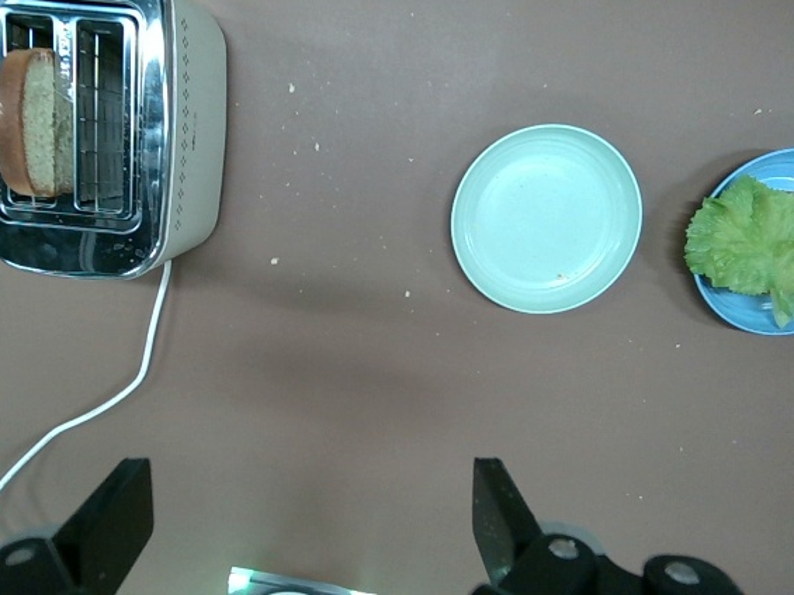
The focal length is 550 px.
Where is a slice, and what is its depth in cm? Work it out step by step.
Pixel: (33, 130)
Edges: (33, 48), (33, 194)
Apparent size = 194 - 48 = 146 px
True size ≈ 9.9 cm
Distance from the camera = focal length × true size / apparent size = 550 × 9.9 / 146 = 37.3 cm
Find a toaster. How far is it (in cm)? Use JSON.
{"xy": [139, 52], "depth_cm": 39.2}
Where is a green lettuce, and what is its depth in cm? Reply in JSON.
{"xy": [739, 246], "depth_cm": 54.6}
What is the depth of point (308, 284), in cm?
60.9
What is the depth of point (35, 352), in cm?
63.4
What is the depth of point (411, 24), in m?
0.55
